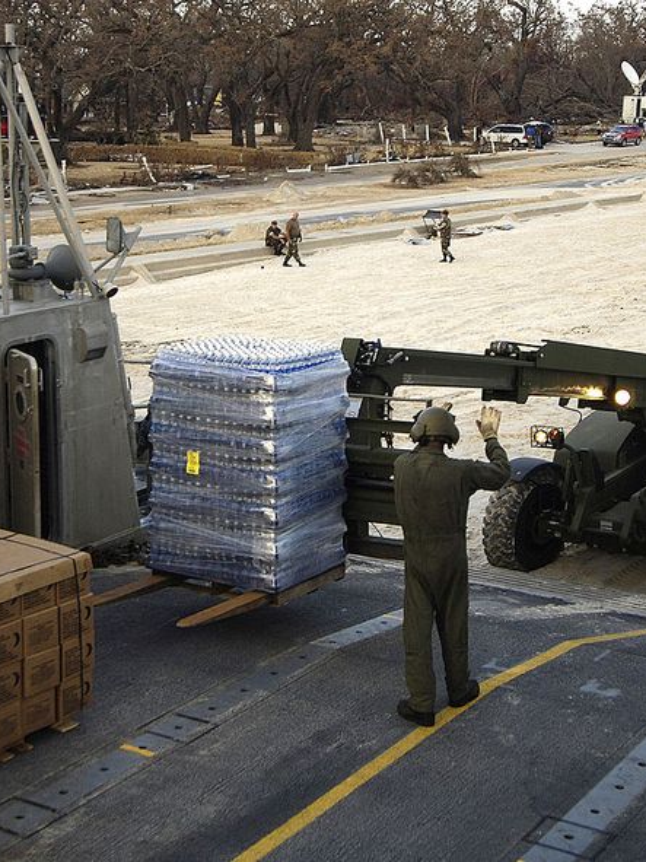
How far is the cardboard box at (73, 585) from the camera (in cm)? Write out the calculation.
Edge pixels: (57, 587), (90, 587)
True size ≈ 16.5 cm
Size in the image = 90 - 57 = 33 px
Focal length ≈ 1480 px
Distance from the camera = focal length * true size / size in the image = 1480 * 16.5 / 33 = 740.0 cm
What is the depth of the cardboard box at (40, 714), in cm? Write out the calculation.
Edge pixels: (54, 688), (25, 735)
True size ≈ 27.2 cm
Size in the image = sqrt((54 - 25)^2 + (735 - 688)^2) = 55 px
Distance from the camera = focal length * true size / size in the image = 1480 * 27.2 / 55 = 731.9 cm
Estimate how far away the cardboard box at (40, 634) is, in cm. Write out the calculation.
Edge pixels: (57, 607), (25, 656)
True size ≈ 28.4 cm
Size in the image = sqrt((57 - 25)^2 + (656 - 607)^2) = 59 px
Distance from the camera = focal length * true size / size in the image = 1480 * 28.4 / 59 = 712.4 cm
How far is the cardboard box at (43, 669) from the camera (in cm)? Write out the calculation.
Edge pixels: (58, 647), (25, 697)
True size ≈ 29.4 cm
Size in the image = sqrt((58 - 25)^2 + (697 - 647)^2) = 60 px
Distance from the camera = focal length * true size / size in the image = 1480 * 29.4 / 60 = 725.2 cm
